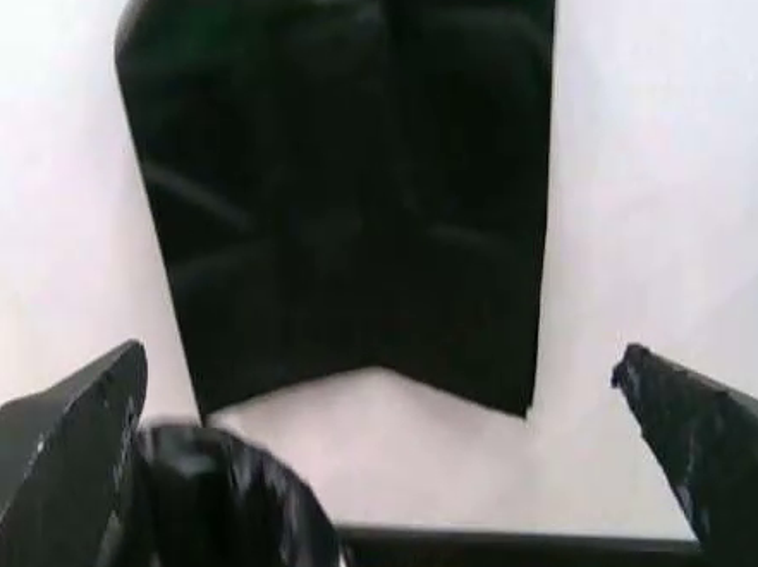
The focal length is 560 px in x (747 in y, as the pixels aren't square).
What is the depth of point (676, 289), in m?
0.434
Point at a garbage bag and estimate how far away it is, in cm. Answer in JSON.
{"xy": [336, 91], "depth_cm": 38.9}
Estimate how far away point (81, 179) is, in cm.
48.7
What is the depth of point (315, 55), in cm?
37.9
